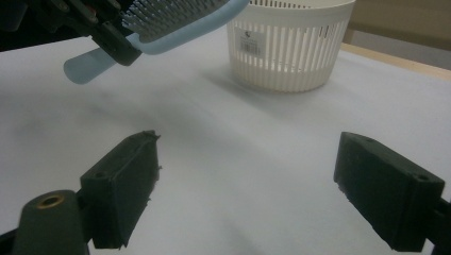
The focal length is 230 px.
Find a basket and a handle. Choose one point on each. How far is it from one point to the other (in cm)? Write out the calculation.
Basket: pixel (285, 33), depth: about 25.7 cm
Handle: pixel (85, 66), depth: about 24.0 cm
Offset in the image plane: about 21.7 cm
Depth offset = 25.7 - 24.0 = 1.7 cm
Total distance = sqrt(offset in the image plane^2 + depth offset^2) = sqrt(21.7^2 + 1.7^2) = 21.8 cm
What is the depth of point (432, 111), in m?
0.271
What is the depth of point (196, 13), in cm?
18.3
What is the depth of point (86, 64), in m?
0.239
